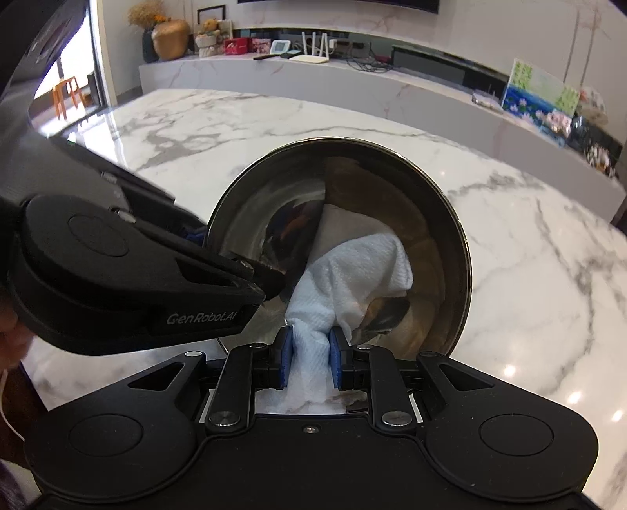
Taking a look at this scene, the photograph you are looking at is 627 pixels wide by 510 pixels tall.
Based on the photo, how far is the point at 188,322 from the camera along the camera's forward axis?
0.07 metres

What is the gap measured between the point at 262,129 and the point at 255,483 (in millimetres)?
431

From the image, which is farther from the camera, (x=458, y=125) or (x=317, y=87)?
(x=317, y=87)

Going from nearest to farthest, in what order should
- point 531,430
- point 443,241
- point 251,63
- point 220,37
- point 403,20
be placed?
point 531,430
point 443,241
point 403,20
point 251,63
point 220,37

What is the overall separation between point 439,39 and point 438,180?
4.348 feet

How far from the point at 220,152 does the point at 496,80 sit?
1529 mm

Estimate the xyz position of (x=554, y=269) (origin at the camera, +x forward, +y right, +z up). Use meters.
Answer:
(0.238, 0.262, -0.006)

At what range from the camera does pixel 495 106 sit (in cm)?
104.2

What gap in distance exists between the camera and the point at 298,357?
0.410ft

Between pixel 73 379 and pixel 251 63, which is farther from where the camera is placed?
pixel 251 63

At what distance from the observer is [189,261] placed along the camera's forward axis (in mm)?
83

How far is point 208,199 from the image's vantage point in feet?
0.91

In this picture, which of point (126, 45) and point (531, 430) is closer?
point (531, 430)

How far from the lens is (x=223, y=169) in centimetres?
31.7

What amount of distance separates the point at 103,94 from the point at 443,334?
9.935 ft

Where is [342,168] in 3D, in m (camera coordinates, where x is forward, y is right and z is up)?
(0.125, 0.013, 0.042)

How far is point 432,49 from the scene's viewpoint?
44.22 inches

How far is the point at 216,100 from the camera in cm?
50.1

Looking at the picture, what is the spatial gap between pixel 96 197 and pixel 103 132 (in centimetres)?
53.7

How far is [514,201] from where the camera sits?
12.40 inches

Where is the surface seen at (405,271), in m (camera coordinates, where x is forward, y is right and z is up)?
(0.125, 0.041, -0.003)

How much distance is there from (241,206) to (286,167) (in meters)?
0.03

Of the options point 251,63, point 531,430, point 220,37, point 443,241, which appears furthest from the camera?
point 220,37
